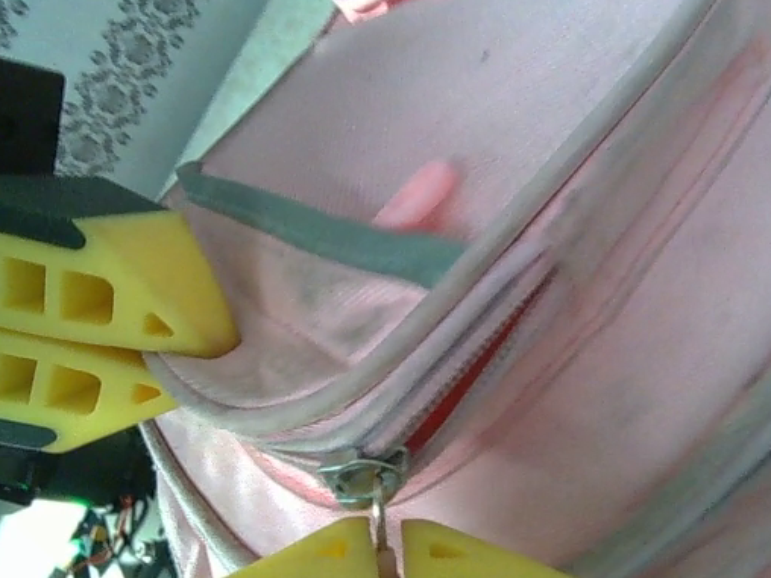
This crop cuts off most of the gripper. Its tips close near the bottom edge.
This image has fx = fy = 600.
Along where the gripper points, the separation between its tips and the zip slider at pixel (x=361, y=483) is 0.006 m.
